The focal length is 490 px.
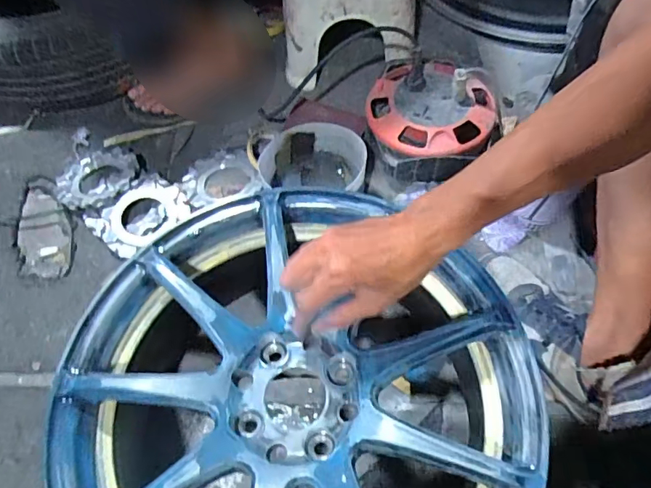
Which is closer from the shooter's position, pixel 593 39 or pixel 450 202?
pixel 450 202

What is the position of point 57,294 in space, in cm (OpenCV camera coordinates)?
(-39.4, 7.4, 72.2)

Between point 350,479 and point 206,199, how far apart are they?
1.664 ft

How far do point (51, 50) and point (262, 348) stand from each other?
0.627 m

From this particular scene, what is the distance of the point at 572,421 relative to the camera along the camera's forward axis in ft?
1.959

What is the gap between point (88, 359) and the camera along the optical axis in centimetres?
47.3

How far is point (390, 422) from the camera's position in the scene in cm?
42.8

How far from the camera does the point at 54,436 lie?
0.433 meters

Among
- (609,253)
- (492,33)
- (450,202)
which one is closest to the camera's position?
(450,202)

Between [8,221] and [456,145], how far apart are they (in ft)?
2.357

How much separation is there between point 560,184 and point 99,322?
43.9 cm

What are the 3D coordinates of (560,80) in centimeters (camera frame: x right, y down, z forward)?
(35.6, -24.8, 74.4)

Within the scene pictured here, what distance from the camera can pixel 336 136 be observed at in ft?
2.515

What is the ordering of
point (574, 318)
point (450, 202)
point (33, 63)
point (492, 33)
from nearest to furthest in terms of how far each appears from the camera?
point (450, 202), point (574, 318), point (33, 63), point (492, 33)

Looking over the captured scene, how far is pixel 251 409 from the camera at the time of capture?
1.543 feet

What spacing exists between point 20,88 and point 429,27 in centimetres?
76.0

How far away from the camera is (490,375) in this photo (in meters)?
0.479

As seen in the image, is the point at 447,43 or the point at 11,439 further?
the point at 447,43

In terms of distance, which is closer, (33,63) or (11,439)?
(11,439)

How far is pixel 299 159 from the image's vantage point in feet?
2.628

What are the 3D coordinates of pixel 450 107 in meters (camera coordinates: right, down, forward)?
(0.193, -0.211, 0.757)

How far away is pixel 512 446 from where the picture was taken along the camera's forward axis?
16.65 inches

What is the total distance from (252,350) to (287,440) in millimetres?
89
